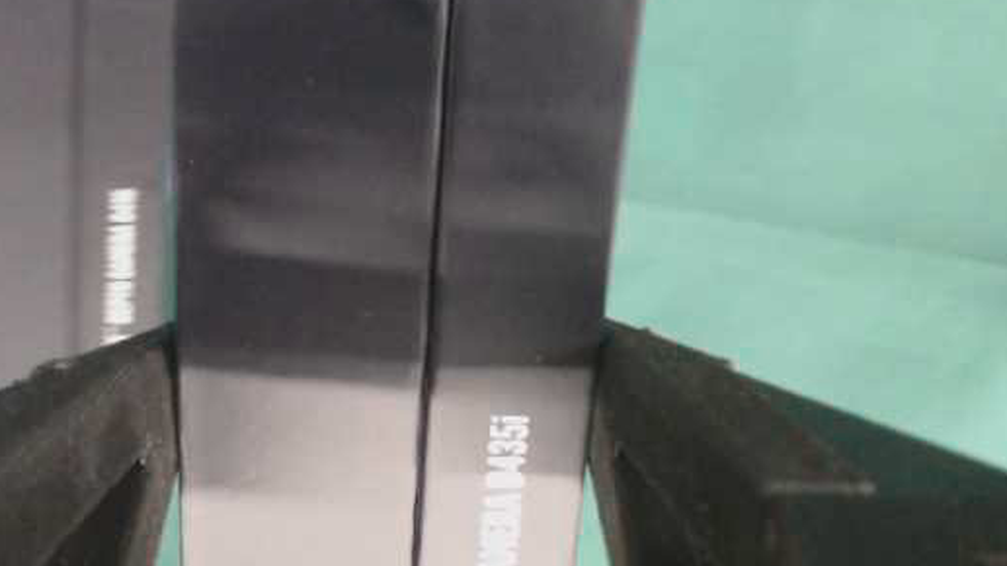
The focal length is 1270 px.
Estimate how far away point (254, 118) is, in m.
0.14
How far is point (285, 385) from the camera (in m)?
0.15
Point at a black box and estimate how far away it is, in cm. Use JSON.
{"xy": [399, 205], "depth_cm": 14.4}
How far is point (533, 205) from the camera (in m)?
0.14
